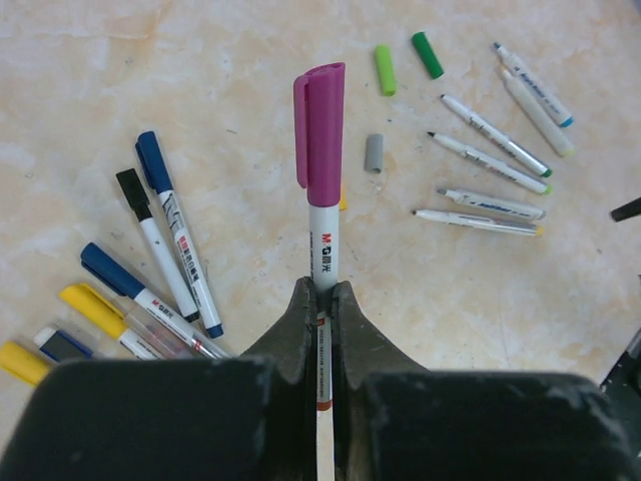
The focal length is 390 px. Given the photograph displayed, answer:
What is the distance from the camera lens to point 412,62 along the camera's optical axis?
34.8cm

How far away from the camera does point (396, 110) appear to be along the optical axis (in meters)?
0.334

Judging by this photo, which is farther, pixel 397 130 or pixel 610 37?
pixel 610 37

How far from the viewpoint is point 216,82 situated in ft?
0.940

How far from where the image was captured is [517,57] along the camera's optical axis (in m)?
0.378

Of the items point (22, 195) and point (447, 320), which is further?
point (447, 320)

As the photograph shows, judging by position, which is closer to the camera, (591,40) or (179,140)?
(179,140)

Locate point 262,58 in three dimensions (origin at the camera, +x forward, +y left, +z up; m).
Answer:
(0.302, 0.049, 0.142)

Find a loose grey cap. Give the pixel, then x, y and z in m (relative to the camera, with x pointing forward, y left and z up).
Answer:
(374, 153), at (0.309, -0.038, 0.069)

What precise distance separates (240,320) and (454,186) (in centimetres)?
21.1

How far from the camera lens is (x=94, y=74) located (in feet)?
0.853

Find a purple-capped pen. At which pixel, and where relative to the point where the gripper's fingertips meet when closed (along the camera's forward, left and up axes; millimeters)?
(324,246), offset (-19, 2, 18)

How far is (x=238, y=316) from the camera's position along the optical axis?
0.263 meters

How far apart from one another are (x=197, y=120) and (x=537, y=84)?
0.325 meters

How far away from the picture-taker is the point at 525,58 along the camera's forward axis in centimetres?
39.7

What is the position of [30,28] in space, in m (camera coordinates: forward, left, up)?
(0.252, 0.192, 0.138)

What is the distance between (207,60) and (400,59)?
166 millimetres

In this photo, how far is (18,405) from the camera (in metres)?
0.216

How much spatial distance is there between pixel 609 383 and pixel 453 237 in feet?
0.675

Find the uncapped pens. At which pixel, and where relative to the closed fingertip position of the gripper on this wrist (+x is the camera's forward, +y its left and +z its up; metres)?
(491,165), offset (0.199, -0.147, 0.086)
